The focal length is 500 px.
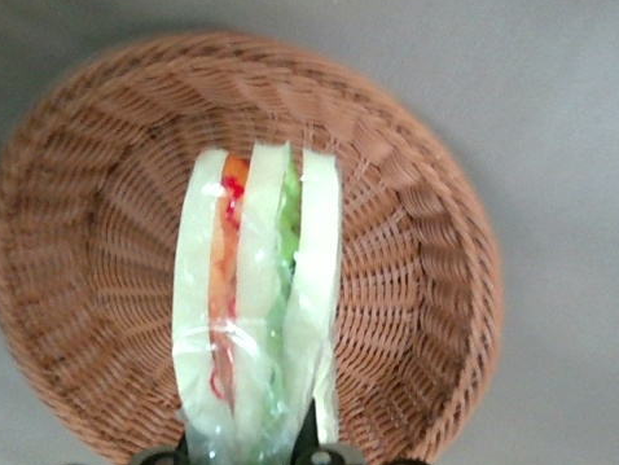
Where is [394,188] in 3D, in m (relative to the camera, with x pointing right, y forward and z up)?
(0.048, 0.280, 0.024)

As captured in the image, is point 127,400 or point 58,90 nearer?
point 58,90

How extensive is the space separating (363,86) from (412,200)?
71mm

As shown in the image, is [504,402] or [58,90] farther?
[504,402]

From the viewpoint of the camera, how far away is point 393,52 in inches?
10.50

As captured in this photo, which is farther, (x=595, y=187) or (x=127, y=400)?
(x=127, y=400)

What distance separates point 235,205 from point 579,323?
0.260 metres

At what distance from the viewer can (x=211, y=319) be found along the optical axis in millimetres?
127

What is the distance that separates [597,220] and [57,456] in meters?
0.441

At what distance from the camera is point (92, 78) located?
0.247 metres

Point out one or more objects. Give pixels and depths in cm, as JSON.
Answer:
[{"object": "wicker basket", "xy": [422, 245], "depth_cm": 28.7}, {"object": "wedge sandwich", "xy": [253, 311], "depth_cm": 12.8}]

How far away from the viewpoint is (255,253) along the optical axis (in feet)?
0.433

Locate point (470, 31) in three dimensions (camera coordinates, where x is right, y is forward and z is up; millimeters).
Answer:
(83, 257, 103)

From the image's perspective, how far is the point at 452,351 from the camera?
0.279m

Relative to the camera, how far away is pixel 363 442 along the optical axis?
31.7cm

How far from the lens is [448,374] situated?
0.281 meters

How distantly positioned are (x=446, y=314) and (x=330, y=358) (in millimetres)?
167

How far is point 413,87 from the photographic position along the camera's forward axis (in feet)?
0.890
